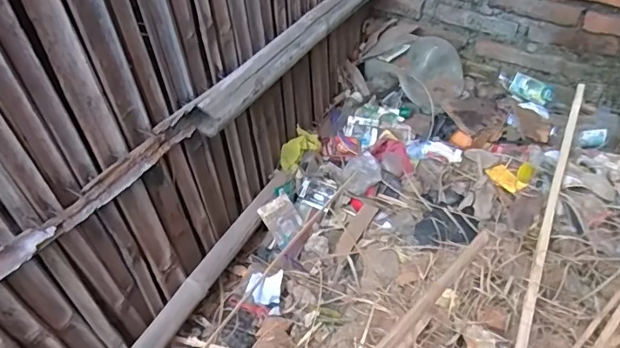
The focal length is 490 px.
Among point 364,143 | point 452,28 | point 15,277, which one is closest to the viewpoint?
point 15,277

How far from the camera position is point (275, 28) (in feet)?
3.058

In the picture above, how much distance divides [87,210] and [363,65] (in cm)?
81.7

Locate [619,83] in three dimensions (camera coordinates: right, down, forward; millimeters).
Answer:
(733, -213, 1166)

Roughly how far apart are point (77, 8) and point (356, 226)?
0.652 m

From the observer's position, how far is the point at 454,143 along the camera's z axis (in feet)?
3.740

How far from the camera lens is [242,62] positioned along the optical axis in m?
0.868

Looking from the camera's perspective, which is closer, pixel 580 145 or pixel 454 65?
pixel 580 145

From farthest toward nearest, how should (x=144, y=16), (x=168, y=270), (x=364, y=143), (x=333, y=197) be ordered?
(x=364, y=143)
(x=333, y=197)
(x=168, y=270)
(x=144, y=16)

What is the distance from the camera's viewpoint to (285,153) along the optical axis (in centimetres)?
109.0

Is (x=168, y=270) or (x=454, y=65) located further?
(x=454, y=65)

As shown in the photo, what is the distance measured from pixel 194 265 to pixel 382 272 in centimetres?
35.4

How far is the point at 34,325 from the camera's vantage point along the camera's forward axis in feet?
2.123

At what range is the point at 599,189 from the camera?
1.066 meters

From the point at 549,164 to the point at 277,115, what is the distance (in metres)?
0.598

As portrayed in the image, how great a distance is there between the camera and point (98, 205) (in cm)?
65.2

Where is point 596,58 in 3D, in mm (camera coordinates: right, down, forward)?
(674, -272, 1160)

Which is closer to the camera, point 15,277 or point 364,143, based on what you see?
point 15,277

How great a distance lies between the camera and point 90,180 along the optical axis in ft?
2.139

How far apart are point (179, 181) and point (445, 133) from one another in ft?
2.109

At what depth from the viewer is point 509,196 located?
1032mm

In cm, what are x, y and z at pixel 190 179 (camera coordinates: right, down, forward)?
(-20.4, 1.0, 84.0)

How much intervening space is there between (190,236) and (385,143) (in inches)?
19.66
